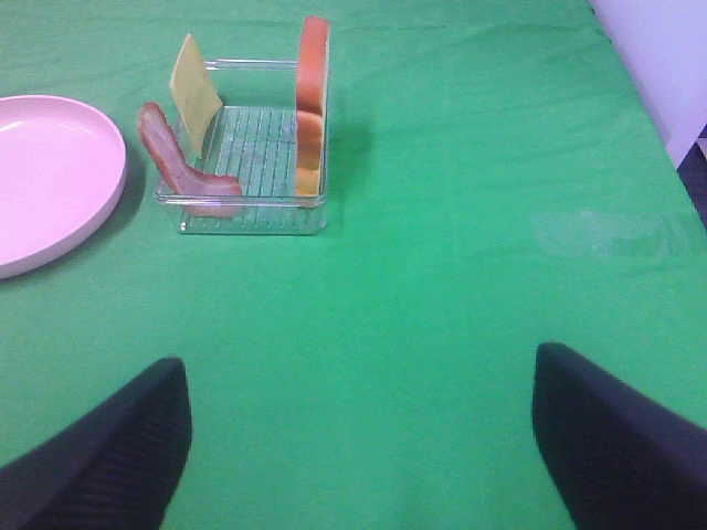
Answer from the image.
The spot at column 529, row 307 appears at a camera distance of 41.7cm.
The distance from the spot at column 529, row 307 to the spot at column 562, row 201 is 12.3cm.
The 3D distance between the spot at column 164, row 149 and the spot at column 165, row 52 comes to 24.2cm.
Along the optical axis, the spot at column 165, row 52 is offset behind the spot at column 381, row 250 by 16.9cm.
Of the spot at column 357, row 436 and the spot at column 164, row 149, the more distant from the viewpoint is the spot at column 164, row 149.
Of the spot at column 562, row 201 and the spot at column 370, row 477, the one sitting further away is the spot at column 562, row 201.
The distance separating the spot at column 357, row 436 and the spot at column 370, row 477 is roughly 2.6cm.
